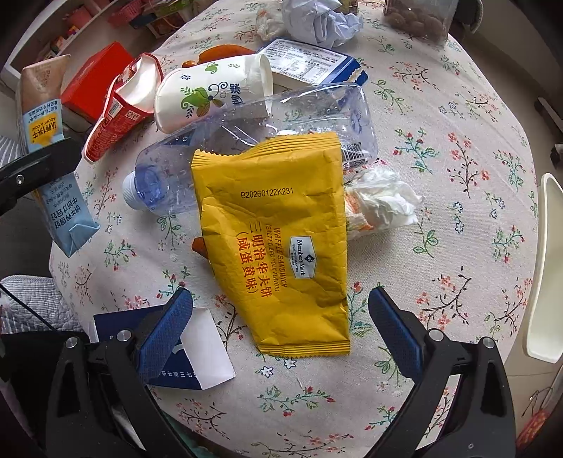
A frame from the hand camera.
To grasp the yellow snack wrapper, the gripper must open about 0.069 metres.
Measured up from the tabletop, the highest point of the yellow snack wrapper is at 0.053 metres.
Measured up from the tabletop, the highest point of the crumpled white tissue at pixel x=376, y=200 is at 0.039 metres.
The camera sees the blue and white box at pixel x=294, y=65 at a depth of 0.145 metres.
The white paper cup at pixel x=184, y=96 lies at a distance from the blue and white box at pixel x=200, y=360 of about 0.169 metres.
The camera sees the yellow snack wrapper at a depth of 0.105 metres.
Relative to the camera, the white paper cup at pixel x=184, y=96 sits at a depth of 0.117 metres.
